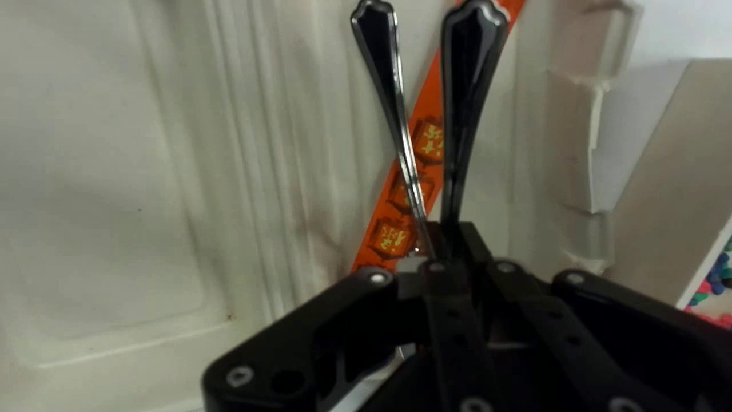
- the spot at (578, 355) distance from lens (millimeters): 83
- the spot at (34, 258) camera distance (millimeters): 216
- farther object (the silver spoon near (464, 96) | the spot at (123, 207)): spot at (123, 207)
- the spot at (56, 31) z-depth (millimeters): 189
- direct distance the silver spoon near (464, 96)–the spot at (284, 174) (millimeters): 96
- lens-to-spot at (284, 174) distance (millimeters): 199
